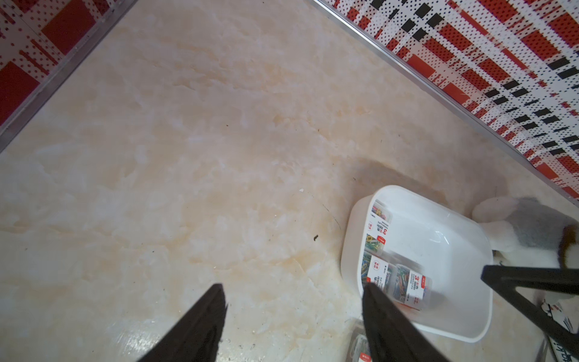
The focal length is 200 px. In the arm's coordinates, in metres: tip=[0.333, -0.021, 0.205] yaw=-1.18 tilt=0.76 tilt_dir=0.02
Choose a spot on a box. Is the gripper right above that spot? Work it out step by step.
Box: at (438, 244)
Where the gripper would land: (245, 251)
Gap right in the picture: about 0.352 m
Gap up in the picture: about 0.000 m
Picture right, in the arm's axes = (cos(yaw), sin(yaw)) = (cos(-1.18), sin(-1.18)) = (0.381, -0.925)
Picture up, in the arm's axes = (-sin(yaw), cos(yaw)) = (0.925, 0.381)
Move = gap right * picture right + gap up * picture up = 0.352 * (0.381, -0.925) + 0.000 * (0.925, 0.381) = (0.134, -0.326) m
New position = tip + move = (0.333, -0.021) + (0.134, -0.326) = (0.467, -0.347) m
Length of the move = sqrt(0.134^2 + (-0.326)^2) = 0.352 m
Lined up (within 0.02 m)? 0.352 >= 0.02, so no
